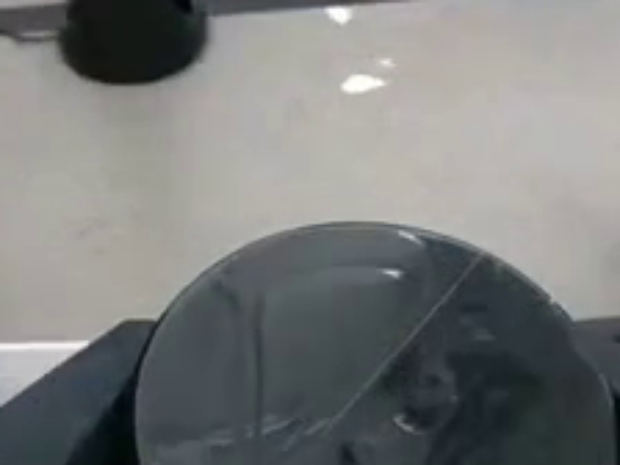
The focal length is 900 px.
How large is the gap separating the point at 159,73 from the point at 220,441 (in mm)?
1438

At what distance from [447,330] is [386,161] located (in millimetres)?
1312

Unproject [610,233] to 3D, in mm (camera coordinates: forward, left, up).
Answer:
(1327, -431, -2)

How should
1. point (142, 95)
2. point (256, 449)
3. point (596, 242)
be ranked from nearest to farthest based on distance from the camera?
point (256, 449) → point (596, 242) → point (142, 95)

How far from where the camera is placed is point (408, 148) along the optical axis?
1.408m

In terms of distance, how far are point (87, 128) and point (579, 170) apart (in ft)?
2.519

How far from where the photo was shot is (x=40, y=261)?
1261mm

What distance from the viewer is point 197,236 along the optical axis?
1294 millimetres

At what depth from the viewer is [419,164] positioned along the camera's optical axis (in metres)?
1.390

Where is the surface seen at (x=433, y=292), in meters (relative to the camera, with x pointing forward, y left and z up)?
(0.086, -0.012, -0.006)

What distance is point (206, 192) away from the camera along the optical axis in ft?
4.403

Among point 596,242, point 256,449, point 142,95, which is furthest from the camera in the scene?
point 142,95

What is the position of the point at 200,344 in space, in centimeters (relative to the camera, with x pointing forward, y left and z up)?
(8.4, 1.0, -1.0)

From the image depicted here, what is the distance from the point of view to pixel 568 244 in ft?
4.312

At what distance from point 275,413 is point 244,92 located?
140.9cm

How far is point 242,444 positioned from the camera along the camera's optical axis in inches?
3.06

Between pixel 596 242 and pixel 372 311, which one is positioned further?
pixel 596 242

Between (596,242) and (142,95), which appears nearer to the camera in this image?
(596,242)

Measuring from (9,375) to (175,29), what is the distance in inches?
52.44

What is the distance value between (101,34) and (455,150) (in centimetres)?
59.3

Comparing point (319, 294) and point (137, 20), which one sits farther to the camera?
point (137, 20)

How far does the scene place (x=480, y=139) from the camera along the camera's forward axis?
1.420 meters

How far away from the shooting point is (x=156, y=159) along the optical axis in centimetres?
137.5
